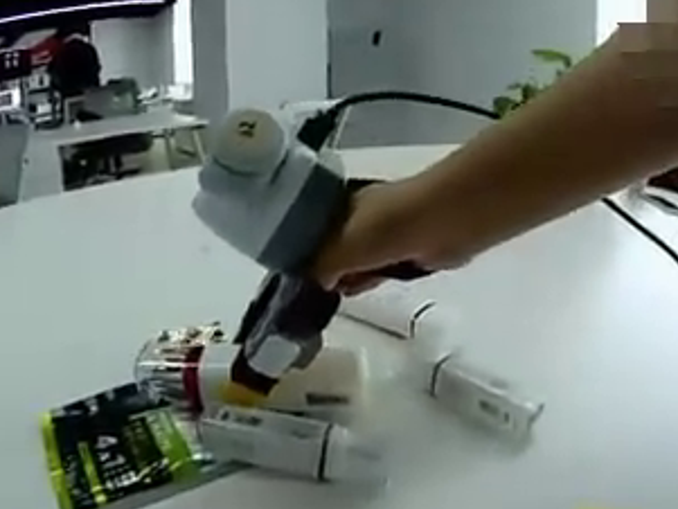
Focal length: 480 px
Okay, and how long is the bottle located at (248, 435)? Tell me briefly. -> Approximately 11.8 cm.
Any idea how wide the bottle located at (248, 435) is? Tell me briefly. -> The bottle located at (248, 435): about 3.5 cm.
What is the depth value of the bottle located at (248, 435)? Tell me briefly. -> About 28.6 cm.
